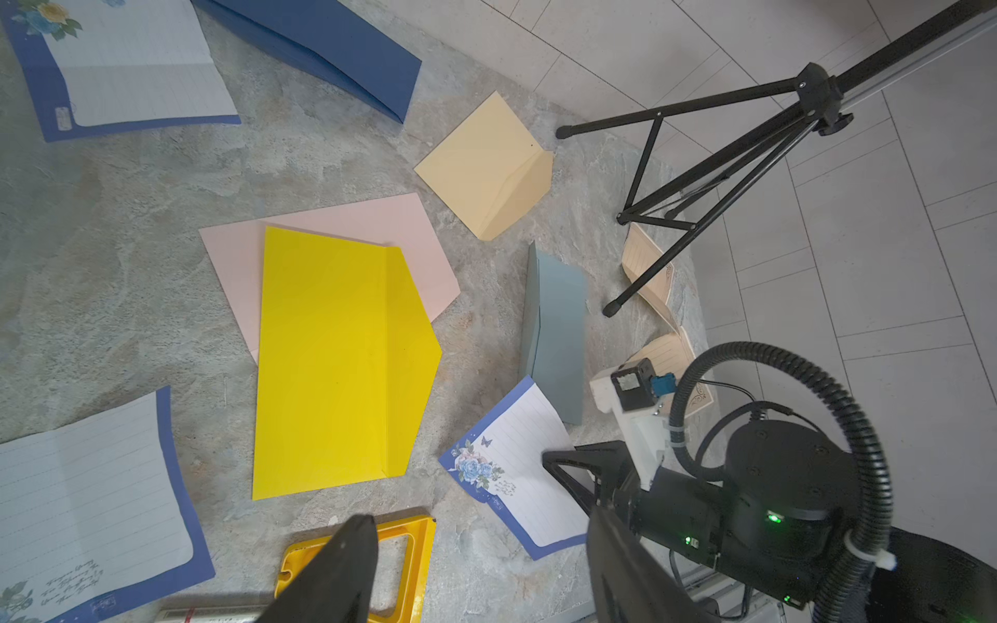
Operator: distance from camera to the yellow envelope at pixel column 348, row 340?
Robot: Estimated at 33.6 cm.
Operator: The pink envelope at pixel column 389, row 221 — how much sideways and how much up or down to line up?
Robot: The offset is 10.6 cm to the left and 1.1 cm up.
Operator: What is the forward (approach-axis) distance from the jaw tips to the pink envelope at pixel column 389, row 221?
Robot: Roughly 33.5 cm ahead of the tips.
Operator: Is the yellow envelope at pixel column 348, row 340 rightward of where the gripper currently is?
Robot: nope
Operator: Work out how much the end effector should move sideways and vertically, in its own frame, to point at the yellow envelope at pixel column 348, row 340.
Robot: To line the gripper up with the yellow envelope at pixel column 348, row 340 in its own frame, it should move 13.1 cm to the left and 7.4 cm down.
